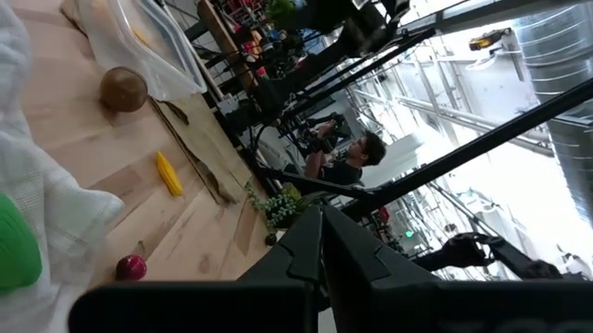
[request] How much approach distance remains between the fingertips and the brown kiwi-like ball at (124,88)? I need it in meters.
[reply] around 0.270 m
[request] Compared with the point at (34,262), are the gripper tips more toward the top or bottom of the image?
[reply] top
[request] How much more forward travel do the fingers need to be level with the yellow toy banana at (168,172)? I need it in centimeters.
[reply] around 27.1 cm
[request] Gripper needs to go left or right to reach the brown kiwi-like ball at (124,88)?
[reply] left
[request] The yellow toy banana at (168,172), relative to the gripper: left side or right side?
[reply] left
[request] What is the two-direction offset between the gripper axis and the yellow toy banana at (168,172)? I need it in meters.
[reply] 0.182 m to the left, 0.083 m down
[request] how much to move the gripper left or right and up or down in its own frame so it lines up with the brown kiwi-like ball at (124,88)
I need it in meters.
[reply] 0.219 m to the left, 0.025 m up
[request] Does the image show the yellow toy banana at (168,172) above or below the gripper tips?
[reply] above
